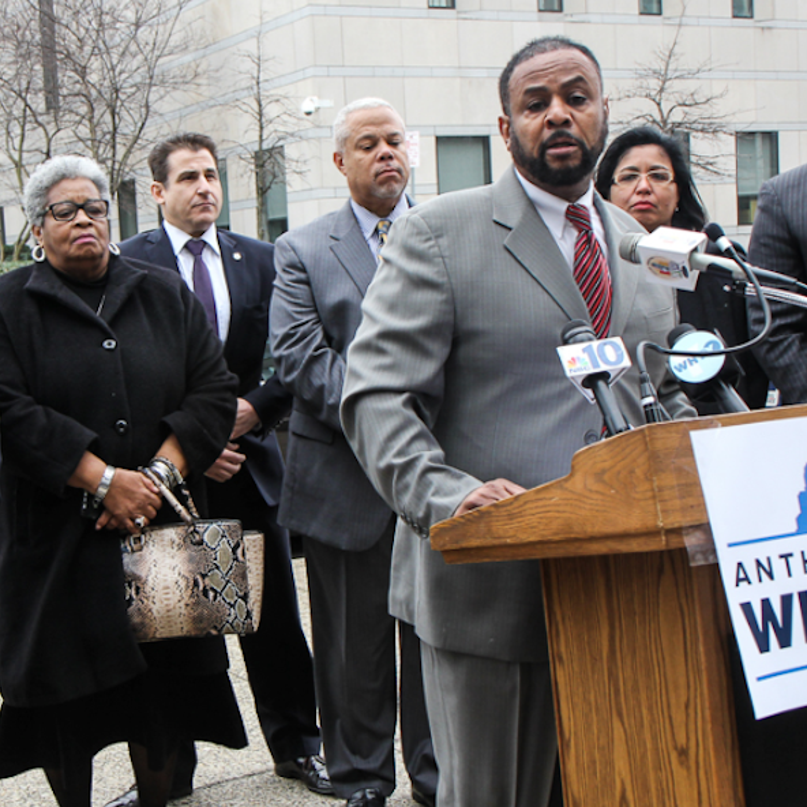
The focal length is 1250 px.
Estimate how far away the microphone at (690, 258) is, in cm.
219.9
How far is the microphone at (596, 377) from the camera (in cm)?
218.6
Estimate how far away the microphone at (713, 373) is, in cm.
226.4
